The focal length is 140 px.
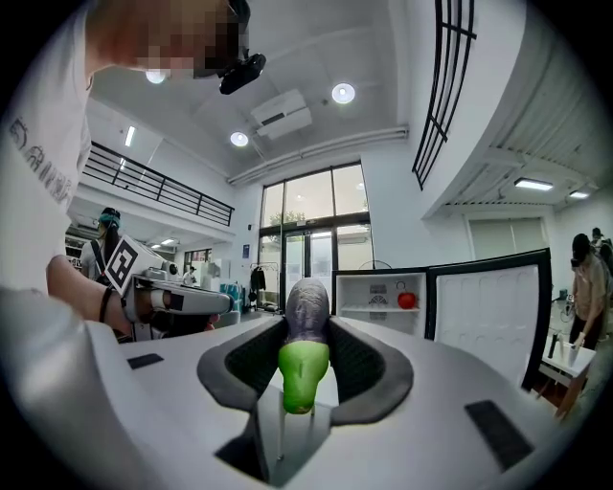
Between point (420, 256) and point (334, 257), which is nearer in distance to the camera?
point (420, 256)

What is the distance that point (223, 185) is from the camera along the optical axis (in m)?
4.604

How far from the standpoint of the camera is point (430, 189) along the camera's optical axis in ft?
7.033

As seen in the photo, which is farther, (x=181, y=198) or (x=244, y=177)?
(x=244, y=177)

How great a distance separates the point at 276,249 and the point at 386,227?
3.143m

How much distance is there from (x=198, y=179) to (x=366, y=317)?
5353 mm

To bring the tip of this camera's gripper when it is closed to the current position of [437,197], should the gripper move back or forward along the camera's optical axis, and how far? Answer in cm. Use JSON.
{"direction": "forward", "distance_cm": 182.3}

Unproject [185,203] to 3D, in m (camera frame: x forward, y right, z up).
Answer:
(3.374, -3.517, 1.193)

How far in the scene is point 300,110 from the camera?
2.872 m

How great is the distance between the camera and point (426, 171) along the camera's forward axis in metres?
2.365

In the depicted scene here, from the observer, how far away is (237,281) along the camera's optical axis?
437.0 cm

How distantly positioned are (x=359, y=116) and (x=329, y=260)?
13.611ft

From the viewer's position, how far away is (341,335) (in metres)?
0.081

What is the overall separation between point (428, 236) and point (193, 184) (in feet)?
20.914

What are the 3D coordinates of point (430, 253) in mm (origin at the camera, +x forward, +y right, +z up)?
(2520, 2621, -183)

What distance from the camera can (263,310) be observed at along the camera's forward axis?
399.5cm

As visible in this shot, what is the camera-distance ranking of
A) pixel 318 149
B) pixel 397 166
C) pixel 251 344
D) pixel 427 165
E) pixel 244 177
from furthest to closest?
1. pixel 244 177
2. pixel 318 149
3. pixel 397 166
4. pixel 427 165
5. pixel 251 344

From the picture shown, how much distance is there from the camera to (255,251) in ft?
14.747

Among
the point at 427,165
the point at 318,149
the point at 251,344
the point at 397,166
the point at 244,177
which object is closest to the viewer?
the point at 251,344

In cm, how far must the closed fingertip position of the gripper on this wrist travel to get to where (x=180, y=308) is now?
14.5

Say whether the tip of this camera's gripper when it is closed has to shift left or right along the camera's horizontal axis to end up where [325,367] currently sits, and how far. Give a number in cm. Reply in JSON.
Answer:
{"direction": "right", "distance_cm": 1.8}

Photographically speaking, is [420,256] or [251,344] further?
[420,256]

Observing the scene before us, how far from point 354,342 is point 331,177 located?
15.217 feet

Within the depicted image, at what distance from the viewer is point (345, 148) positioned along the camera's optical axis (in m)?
3.747

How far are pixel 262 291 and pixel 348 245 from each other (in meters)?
2.906

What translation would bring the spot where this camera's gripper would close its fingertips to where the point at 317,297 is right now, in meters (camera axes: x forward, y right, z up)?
(0.003, 0.015, 0.011)

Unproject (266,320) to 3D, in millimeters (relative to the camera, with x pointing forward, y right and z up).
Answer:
(95, -29, -54)
